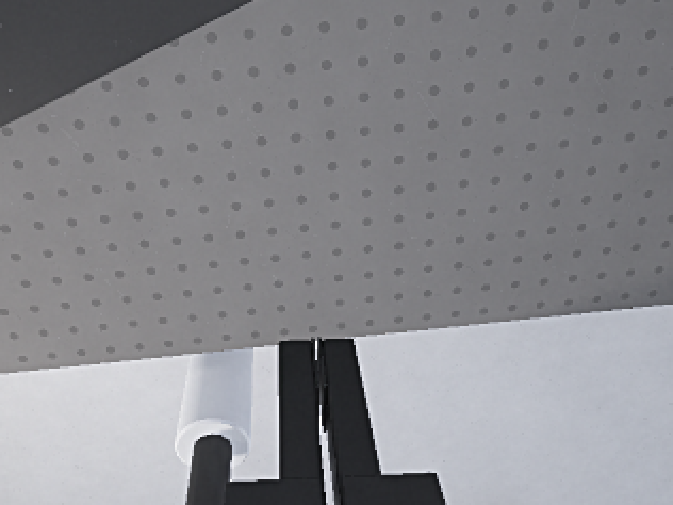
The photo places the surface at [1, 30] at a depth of 0.397 meters.
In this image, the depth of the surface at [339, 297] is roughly 0.581 meters.
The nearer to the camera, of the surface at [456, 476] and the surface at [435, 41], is the surface at [435, 41].
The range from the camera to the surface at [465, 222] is 0.551 meters.
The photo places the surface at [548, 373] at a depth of 1.555 meters.
